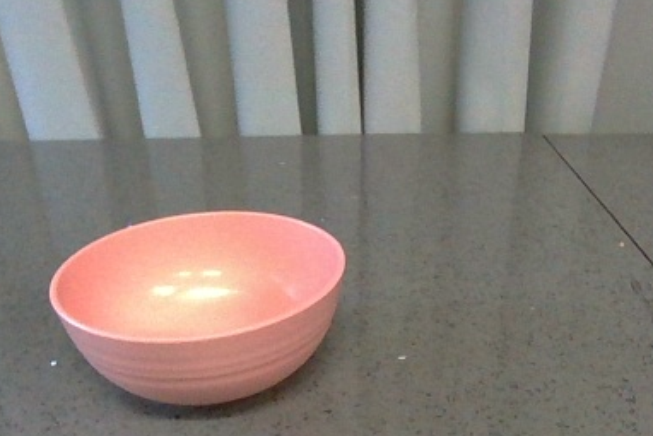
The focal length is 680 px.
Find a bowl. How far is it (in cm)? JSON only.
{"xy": [200, 305], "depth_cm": 39.5}
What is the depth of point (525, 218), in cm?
51.1
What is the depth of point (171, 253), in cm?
39.1
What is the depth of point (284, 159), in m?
0.63
